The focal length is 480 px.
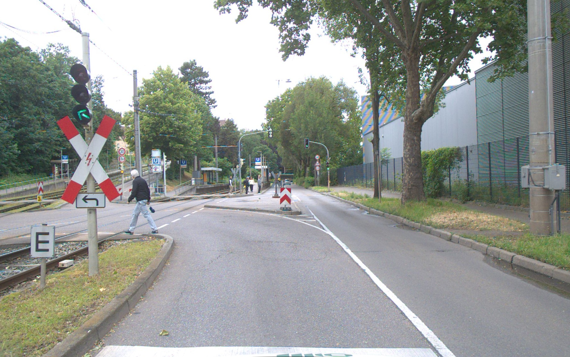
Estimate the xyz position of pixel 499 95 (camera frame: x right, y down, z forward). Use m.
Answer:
(11.43, -4.16, 26.13)

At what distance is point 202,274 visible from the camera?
7.64 meters

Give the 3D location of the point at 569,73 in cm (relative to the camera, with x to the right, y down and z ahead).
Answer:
(1151, -402, 1973)

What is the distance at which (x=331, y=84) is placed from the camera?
75864mm

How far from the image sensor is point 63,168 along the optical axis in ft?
216

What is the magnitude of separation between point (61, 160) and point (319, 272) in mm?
81065

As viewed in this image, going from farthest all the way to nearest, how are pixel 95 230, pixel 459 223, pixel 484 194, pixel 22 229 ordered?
pixel 484 194 → pixel 22 229 → pixel 95 230 → pixel 459 223

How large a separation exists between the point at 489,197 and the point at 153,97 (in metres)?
44.1

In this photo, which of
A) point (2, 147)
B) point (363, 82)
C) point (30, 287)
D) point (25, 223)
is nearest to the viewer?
point (30, 287)

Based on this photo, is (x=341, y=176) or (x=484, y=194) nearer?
(x=484, y=194)

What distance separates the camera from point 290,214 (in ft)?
70.2

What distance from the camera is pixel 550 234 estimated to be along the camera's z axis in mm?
10443

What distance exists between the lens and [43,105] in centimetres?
7026

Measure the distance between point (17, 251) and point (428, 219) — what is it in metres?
12.0

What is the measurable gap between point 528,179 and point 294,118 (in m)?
58.6

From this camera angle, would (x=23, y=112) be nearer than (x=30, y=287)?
No

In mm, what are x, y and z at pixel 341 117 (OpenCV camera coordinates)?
(7975, -8565, 73670)

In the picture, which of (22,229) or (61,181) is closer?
(22,229)

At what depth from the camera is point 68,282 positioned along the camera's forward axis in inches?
264

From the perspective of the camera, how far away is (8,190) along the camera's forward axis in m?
47.5

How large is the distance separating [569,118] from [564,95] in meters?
0.98

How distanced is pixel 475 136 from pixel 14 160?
175 feet

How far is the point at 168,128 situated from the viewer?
5730 centimetres
